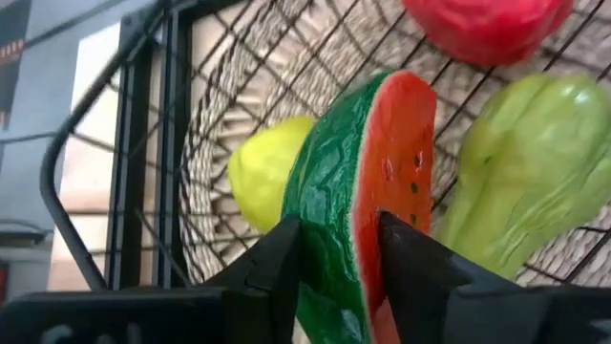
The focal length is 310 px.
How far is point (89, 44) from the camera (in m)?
0.38
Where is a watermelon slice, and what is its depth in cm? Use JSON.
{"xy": [368, 192], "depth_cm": 9.4}
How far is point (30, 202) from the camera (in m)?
1.75
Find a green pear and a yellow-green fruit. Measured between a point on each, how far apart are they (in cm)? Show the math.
Green pear: pixel (520, 182), depth: about 14.3 cm
Yellow-green fruit: pixel (263, 172), depth: about 16.2 cm
Offset across the image: about 12.3 cm
Depth offset = 16.2 - 14.3 = 1.9 cm
Distance = sqrt(offset across the image^2 + depth offset^2) = sqrt(12.3^2 + 1.9^2) = 12.4 cm
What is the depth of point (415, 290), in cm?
7.4
